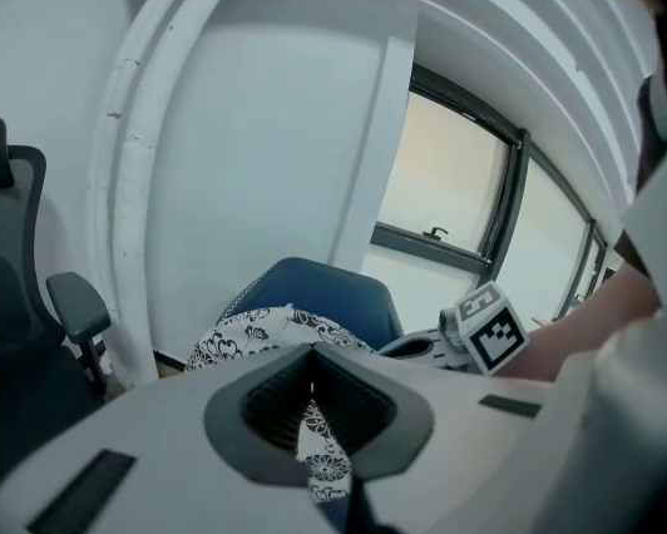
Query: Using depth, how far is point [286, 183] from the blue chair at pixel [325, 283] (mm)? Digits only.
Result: 313
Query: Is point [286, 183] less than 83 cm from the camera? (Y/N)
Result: Y
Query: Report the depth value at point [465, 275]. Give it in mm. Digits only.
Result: 992
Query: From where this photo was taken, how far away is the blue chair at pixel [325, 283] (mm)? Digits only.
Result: 428
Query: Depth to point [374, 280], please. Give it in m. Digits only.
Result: 0.459
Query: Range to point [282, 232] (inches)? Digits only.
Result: 21.7
